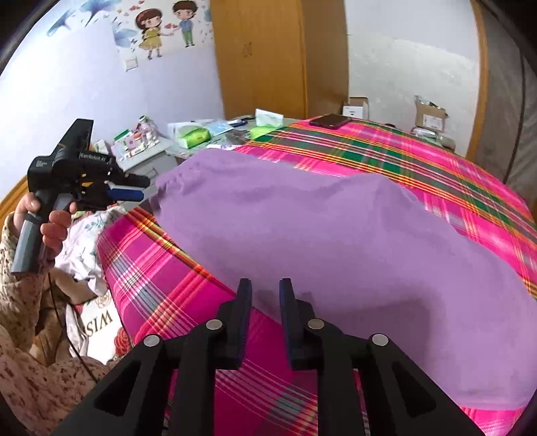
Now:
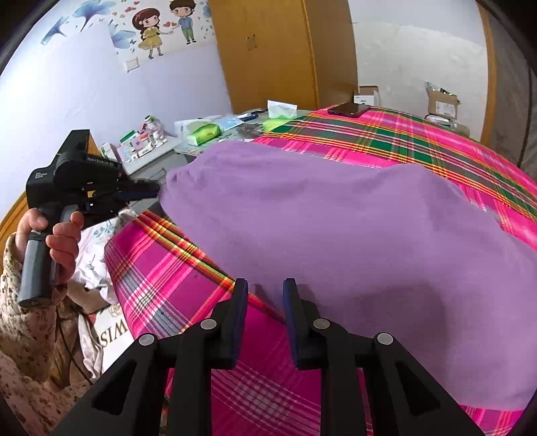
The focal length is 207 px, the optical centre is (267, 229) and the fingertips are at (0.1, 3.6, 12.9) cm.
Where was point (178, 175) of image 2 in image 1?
[166, 177]
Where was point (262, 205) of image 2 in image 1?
[236, 208]
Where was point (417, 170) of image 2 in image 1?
[375, 179]
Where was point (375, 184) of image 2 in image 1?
[334, 192]
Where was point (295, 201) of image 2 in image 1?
[265, 206]
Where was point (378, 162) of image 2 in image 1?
[345, 171]
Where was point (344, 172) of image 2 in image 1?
[311, 181]
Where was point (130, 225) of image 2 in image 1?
[122, 220]
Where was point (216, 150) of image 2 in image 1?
[200, 156]
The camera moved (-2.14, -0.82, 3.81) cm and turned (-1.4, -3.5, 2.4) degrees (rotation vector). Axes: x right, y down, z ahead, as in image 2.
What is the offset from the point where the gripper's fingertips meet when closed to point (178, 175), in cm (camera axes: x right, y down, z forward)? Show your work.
Same point in image 1: (166, 177)
Lens distortion: too large to triangulate
Estimated depth ≈ 25.5 cm
Right of the camera ≈ -12.1 cm
Down from the camera ≈ -7.4 cm
From the fingertips = (right, down, depth) - fingertips = (-12.1, -7.4, 25.5) - (0.1, 3.6, 12.9) = (-12.2, -11.0, 12.6) cm
Would the fingertips close on that exact spot? no
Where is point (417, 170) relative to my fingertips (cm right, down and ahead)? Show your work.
Same point in image 1: (375, 179)
Lens distortion: too large to triangulate
Estimated depth ≈ 18.4 cm
Right of the camera ≈ 17.2 cm
Down from the camera ≈ -6.8 cm
From the fingertips = (right, down, depth) - fingertips = (17.2, -6.8, 18.4) - (0.1, 3.6, 12.9) = (17.1, -10.4, 5.5) cm
Would the fingertips close on that exact spot? no
